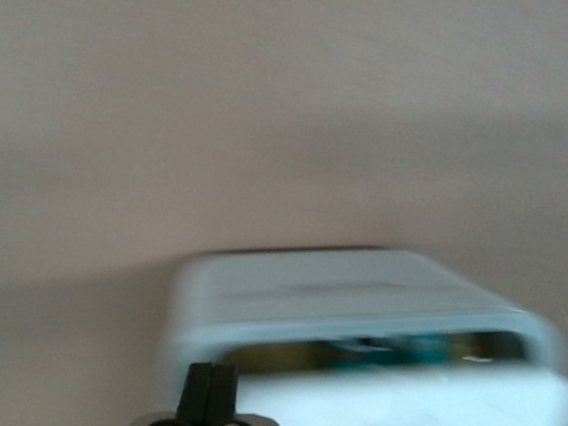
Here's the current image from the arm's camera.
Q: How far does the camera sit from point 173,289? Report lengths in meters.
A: The depth is 0.285 m.
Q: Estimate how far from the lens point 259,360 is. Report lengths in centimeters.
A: 17.7 cm, roughly.
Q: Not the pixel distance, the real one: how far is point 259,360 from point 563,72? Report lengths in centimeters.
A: Straight line: 25.1 cm.
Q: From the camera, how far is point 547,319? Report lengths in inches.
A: About 13.2 in.
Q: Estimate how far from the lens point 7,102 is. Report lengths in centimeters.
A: About 25.0 cm.
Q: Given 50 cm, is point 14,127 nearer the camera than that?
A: yes
